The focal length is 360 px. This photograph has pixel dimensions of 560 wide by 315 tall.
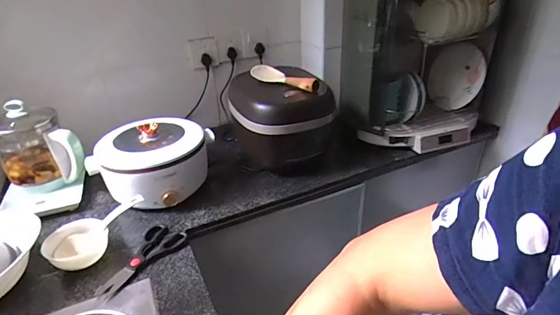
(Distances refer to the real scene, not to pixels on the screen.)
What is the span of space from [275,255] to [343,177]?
0.275 metres

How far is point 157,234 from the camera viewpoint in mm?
798

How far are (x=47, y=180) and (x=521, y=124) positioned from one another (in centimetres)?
145.6

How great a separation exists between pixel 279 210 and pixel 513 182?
0.706 meters

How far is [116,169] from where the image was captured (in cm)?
82.6

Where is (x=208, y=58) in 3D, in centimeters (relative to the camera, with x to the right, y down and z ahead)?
(-23.0, -31.7, 114.9)

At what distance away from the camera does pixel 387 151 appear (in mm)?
1086

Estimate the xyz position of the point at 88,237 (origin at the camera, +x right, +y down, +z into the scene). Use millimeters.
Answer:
(-409, 171, 768)

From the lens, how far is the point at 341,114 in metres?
1.152

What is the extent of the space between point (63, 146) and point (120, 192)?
0.193 meters

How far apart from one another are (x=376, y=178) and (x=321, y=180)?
176mm

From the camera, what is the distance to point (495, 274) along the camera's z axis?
23.3cm

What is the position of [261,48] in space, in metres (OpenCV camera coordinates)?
(-0.061, -0.357, 1.172)

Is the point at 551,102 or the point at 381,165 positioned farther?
the point at 551,102

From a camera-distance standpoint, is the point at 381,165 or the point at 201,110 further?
the point at 201,110

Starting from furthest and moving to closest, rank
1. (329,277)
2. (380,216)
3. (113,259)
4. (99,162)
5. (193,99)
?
(193,99) > (380,216) > (99,162) > (113,259) > (329,277)

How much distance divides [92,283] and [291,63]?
1039 mm

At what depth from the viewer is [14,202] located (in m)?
0.913

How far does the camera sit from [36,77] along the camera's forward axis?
154.8 centimetres

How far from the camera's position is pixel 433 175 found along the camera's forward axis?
1114 mm

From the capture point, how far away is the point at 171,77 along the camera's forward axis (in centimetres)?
137.4

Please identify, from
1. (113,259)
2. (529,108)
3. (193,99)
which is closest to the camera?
(113,259)
